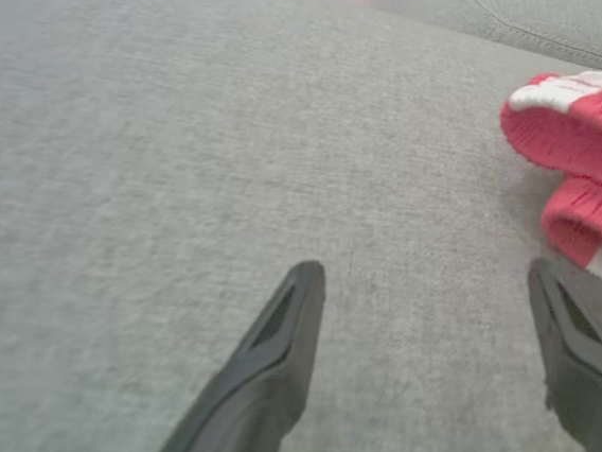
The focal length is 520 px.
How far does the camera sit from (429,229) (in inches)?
5.95

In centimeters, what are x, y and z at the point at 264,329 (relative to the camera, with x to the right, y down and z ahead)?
(-0.6, 1.7, 8.8)

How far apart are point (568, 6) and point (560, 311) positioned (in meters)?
0.50

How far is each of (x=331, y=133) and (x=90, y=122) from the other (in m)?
0.07

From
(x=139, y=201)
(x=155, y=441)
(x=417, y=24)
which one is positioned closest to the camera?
(x=155, y=441)

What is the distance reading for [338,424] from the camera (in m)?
0.11

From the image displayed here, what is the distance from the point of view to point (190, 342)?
0.12 m

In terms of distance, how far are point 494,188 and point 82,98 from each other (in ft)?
0.44

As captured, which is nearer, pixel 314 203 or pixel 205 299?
pixel 205 299

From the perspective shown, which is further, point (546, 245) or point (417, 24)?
point (417, 24)

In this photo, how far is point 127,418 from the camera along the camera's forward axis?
10.7cm

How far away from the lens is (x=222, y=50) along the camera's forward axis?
0.22m

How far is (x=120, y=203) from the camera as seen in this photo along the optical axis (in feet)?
0.48

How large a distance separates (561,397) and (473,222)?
8.3 cm

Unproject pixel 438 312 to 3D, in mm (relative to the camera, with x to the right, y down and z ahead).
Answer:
(35, 22, 130)

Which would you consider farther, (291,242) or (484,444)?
(291,242)

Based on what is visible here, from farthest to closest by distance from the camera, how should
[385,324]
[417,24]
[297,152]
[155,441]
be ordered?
[417,24] → [297,152] → [385,324] → [155,441]

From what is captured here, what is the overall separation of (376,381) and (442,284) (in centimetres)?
3.5

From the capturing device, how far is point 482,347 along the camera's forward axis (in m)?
0.12

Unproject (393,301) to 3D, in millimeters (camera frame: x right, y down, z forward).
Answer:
(23, 19, 131)

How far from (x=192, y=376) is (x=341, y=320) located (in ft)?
0.11

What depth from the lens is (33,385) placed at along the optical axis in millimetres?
111

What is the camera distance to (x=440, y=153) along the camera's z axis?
0.18 m
